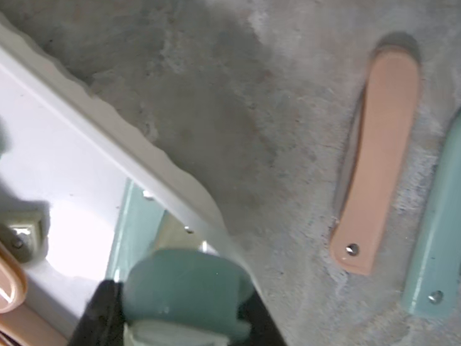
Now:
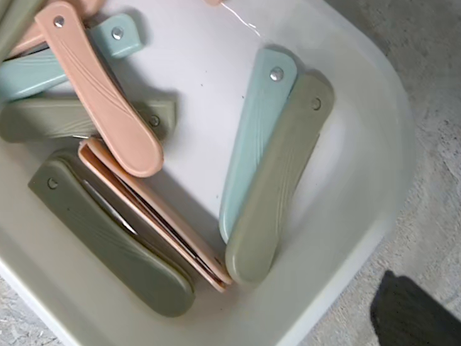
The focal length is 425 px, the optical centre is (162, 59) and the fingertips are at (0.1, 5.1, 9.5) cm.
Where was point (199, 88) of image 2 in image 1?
[69, 198]
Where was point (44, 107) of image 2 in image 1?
out of view
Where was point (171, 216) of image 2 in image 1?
out of view
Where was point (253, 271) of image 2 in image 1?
out of view
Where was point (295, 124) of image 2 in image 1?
[169, 248]
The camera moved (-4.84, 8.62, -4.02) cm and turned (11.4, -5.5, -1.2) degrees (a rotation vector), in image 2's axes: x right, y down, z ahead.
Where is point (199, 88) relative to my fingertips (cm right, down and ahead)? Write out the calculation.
Match in image 1: (69, 198)
Lens distortion: small
Without the rotation = (69, 198) rotated by (-11.4, 5.5, 1.2) degrees = (101, 294)
Parallax in y = 294 - 88 = 206 px
Pixels from centre = 294 - 59 = 235 px
Depth = (focal length * move down - pixels from centre * move ahead) / parallax = (425 * 8.62 - 235 * (-4.02)) / 206 = (3663.5 - (-944.7)) / 206 = 4608.2 / 206 = 22.4 cm
Right of the camera = (x - centre x) * depth / focal length = (199 - 162) * 22.4 / 425 = 2.0 cm
Down from the camera = (y - centre y) * depth / focal length = (88 - 59) * 22.4 / 425 = 1.5 cm
From the fingertips = (right, down, depth) - fingertips = (2.0, 1.5, 22.4) - (0.1, 5.1, 9.5) = (1.9, -3.6, 12.9) cm
If I closed now, would that point be between the fingertips? no
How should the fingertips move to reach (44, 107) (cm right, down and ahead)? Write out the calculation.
Match in image 1: out of view, so can't triangulate
Estimated depth ~ 23.3 cm
Right of the camera = (x - centre x) * depth / focal length = (44 - 162) * 23.3 / 425 = -6.5 cm
Down from the camera = (y - centre y) * depth / focal length = (107 - 59) * 23.3 / 425 = 2.6 cm
From the fingertips = (right, down, depth) - fingertips = (-6.5, 2.6, 23.3) - (0.1, 5.1, 9.5) = (-6.6, -2.5, 13.8) cm
If I closed now, would that point be between the fingertips? no
